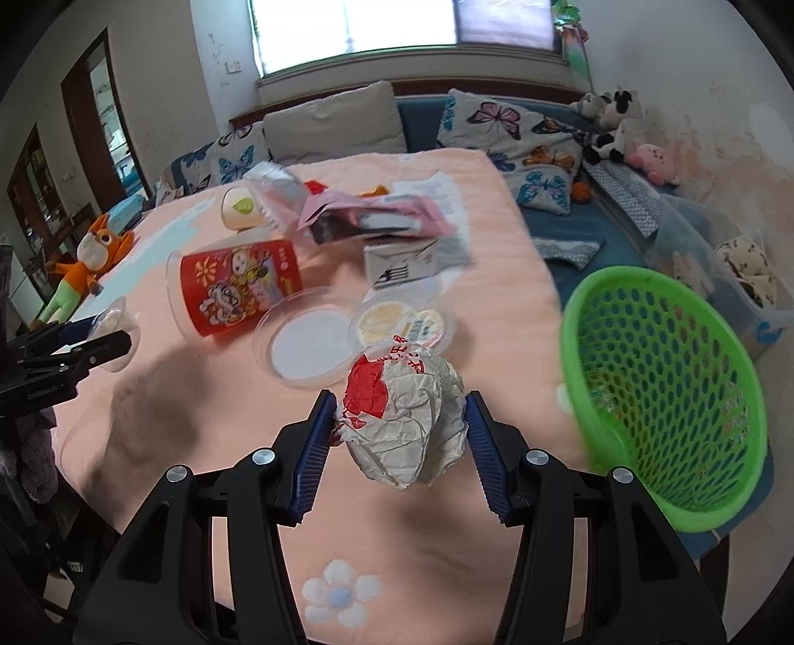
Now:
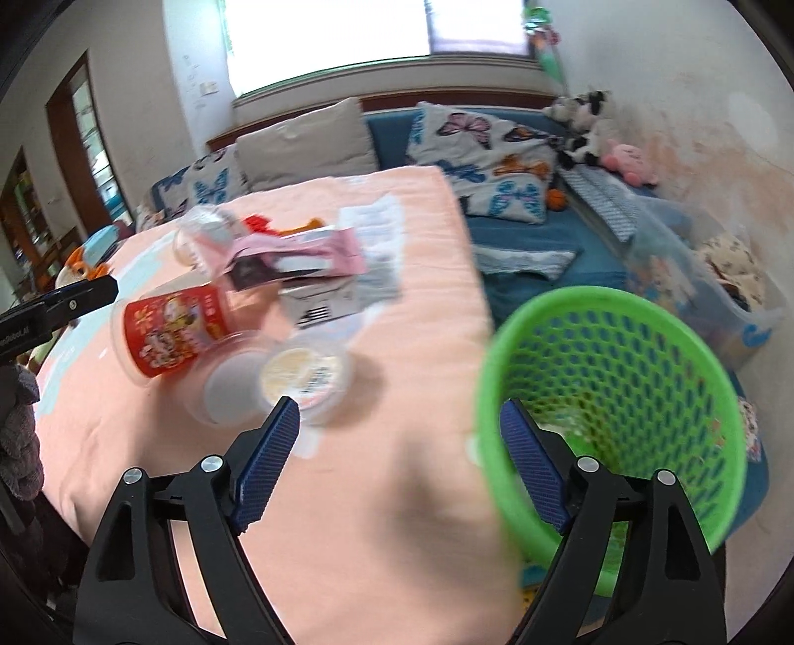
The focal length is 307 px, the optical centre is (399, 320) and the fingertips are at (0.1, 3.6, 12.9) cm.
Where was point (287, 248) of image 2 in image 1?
[376, 205]
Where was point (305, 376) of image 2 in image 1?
[404, 328]
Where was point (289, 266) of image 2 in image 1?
[378, 222]
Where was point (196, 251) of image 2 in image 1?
[264, 206]
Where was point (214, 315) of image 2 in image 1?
[287, 270]
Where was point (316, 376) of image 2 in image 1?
[414, 328]
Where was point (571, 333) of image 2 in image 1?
[617, 309]
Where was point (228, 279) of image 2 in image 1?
[307, 233]
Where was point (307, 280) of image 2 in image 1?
[393, 239]
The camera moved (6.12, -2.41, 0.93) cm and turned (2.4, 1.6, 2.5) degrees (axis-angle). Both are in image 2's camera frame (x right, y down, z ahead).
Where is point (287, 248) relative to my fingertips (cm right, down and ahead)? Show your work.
Same point in image 1: (376, 205)
Lens distortion: too large to triangulate
Depth by eye ≈ 23.0 cm
Right of the camera ≈ -9.0 cm
Down from the camera ≈ -5.7 cm
From the fingertips = (right, down, depth) - fingertips = (-9.0, -5.7, 23.0) - (0.1, 3.6, 12.9) = (-9.1, -9.3, 10.1) cm
If I closed now, would that point be between the fingertips? no
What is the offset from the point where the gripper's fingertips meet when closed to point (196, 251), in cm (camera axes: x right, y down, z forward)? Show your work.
Same point in image 1: (264, 206)
Lens distortion: too large to triangulate
Depth by eye ≈ 24.1 cm
Right of the camera ≈ -19.5 cm
Down from the camera ≈ -6.5 cm
From the fingertips = (right, down, depth) - fingertips = (-19.5, -6.5, 24.1) - (0.1, 3.6, 12.9) = (-19.6, -10.1, 11.2) cm
If I closed now, would that point be between the fingertips? no
